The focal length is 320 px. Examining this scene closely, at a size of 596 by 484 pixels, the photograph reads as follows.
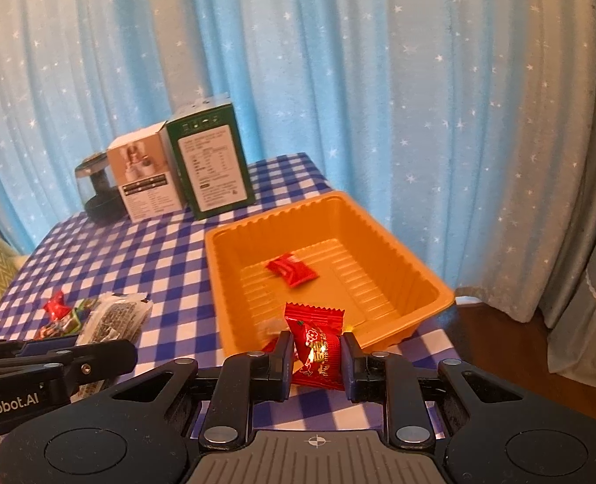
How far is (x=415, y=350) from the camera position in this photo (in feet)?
1.02

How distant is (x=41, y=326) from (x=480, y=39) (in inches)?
46.37

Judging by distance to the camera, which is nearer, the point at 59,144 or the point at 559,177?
the point at 559,177

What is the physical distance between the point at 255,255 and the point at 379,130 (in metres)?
0.57

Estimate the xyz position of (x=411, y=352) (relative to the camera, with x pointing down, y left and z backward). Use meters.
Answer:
(0.113, -0.116, -0.311)

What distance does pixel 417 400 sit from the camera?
6.6cm

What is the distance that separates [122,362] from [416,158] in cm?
88.2

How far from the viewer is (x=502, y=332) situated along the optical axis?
1.11 metres

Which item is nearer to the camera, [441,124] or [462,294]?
[441,124]

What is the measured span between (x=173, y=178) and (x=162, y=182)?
1.04 inches

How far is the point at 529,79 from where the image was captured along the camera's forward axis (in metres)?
0.70

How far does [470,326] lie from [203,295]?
1130 mm

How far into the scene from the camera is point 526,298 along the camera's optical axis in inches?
41.37

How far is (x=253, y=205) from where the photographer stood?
0.64 m

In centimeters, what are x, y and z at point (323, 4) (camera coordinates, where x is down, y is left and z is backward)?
(-62.1, -5.6, -69.1)

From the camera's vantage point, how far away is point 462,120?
783mm

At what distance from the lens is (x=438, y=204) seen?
908 mm

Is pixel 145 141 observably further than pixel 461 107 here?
No

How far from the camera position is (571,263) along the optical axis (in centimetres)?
87.5

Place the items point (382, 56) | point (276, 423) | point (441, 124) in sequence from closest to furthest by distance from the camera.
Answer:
point (276, 423) → point (382, 56) → point (441, 124)

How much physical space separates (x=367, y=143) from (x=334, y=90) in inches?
6.81

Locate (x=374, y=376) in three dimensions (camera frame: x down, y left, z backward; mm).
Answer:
(39, -22, -88)

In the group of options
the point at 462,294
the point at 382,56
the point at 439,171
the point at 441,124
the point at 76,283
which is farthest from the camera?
the point at 462,294
